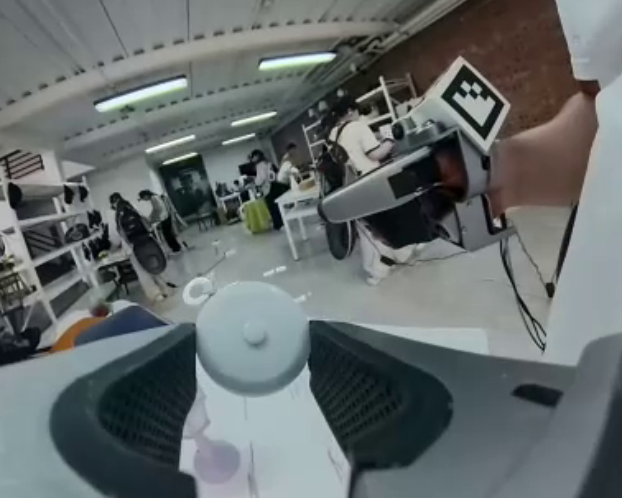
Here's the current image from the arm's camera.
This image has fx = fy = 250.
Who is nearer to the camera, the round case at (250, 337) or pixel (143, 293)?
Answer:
the round case at (250, 337)
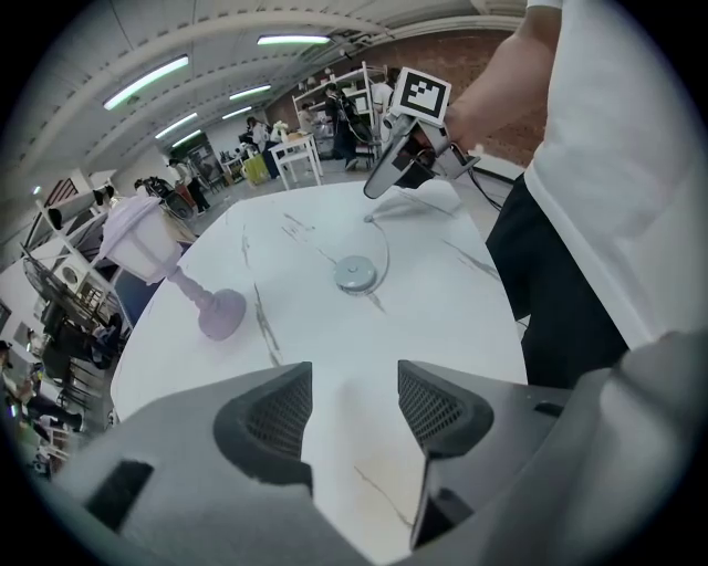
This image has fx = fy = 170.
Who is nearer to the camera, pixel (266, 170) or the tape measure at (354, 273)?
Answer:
the tape measure at (354, 273)
